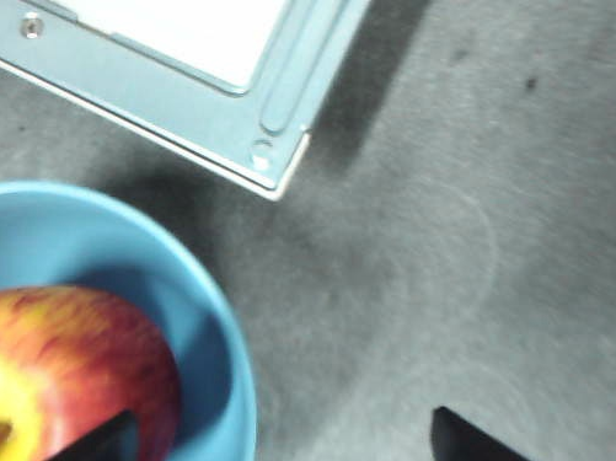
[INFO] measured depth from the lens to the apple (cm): 13.4
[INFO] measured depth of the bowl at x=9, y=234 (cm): 16.8
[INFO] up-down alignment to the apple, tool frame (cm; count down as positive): -0.7
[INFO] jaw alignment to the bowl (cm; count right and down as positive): -8.3, -2.8
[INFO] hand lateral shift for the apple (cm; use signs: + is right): -6.3
